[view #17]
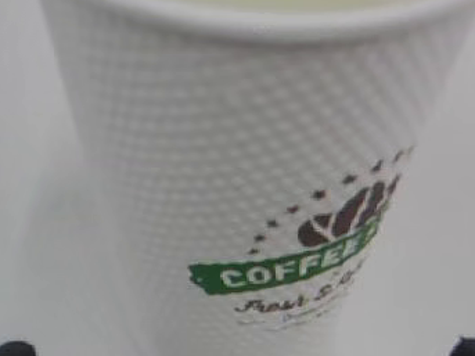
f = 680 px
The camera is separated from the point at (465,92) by twenty-eight centimetres.
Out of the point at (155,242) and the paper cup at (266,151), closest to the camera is the paper cup at (266,151).
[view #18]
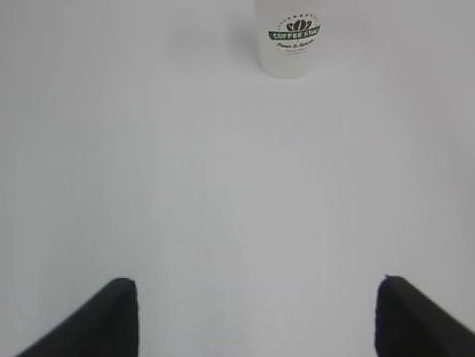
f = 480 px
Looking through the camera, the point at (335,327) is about thirty-seven centimetres away.
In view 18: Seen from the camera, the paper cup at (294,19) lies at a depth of forty-eight centimetres.
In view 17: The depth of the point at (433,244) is twenty-one centimetres.
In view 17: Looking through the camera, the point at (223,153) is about eleven centimetres away.
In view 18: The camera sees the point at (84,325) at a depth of nine centimetres.
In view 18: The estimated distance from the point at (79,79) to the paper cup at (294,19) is twenty-five centimetres.
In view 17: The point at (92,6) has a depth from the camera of nine centimetres.
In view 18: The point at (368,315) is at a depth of thirty-seven centimetres.
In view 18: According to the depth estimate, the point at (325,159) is forty-seven centimetres from the camera.
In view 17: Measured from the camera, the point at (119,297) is nineteen centimetres away.
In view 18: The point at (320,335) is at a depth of thirty-six centimetres.
